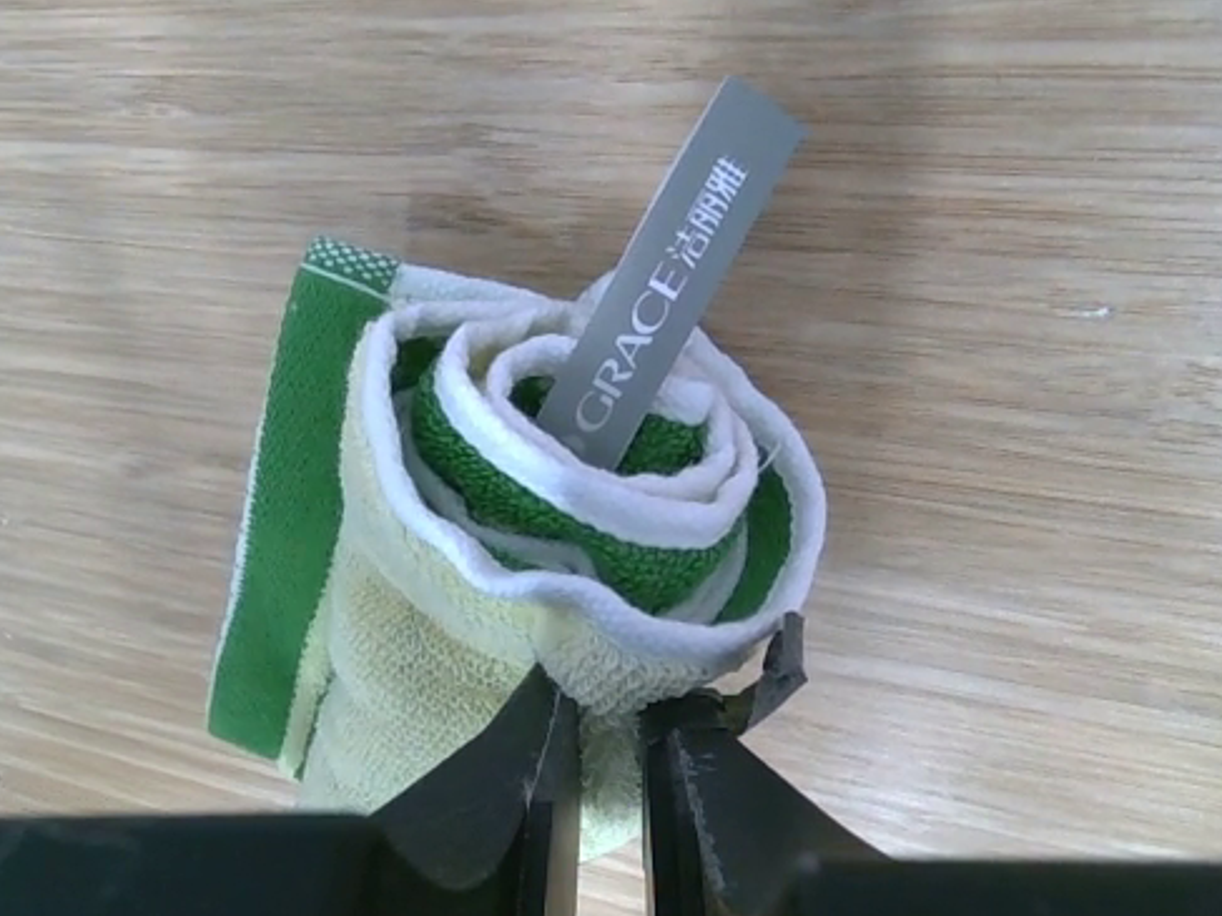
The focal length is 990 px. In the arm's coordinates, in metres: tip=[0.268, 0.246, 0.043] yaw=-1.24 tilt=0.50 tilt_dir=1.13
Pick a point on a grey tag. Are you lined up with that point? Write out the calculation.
Grey tag: at (723, 174)
Going straight down, the gripper lands at: (681, 571)
Error right in the picture ≈ 0.008 m
Error up in the picture ≈ 0.070 m
Picture right, in the arm's axes = (cos(yaw), sin(yaw)) = (cos(-1.24), sin(-1.24)) = (0.325, -0.946)
Picture up, in the arm's axes = (-sin(yaw), cos(yaw)) = (0.946, 0.325)
Move = error right · picture right + error up · picture up = 0.008 · (0.325, -0.946) + 0.070 · (0.946, 0.325) = (0.069, 0.015) m
Target = tip + move = (0.268, 0.246) + (0.069, 0.015) = (0.337, 0.261) m
Distance to move = √(0.069² + 0.015²) = 0.071 m
Lined up (within 0.02 m)? 0.071 ≥ 0.02, so no
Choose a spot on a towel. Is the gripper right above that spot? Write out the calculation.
Towel: at (430, 550)
Going straight down, the gripper lands at: (681, 571)
Error right in the picture ≈ -0.013 m
Error up in the picture ≈ 0.033 m
Picture right, in the arm's axes = (cos(yaw), sin(yaw)) = (cos(-1.24), sin(-1.24)) = (0.325, -0.946)
Picture up, in the arm's axes = (-sin(yaw), cos(yaw)) = (0.946, 0.325)
Move = error right · picture right + error up · picture up = -0.013 · (0.325, -0.946) + 0.033 · (0.946, 0.325) = (0.027, 0.023) m
Target = tip + move = (0.268, 0.246) + (0.027, 0.023) = (0.295, 0.269) m
Distance to move = √(0.027² + 0.023²) = 0.035 m
Lined up (within 0.02 m)? 0.035 ≥ 0.02, so no
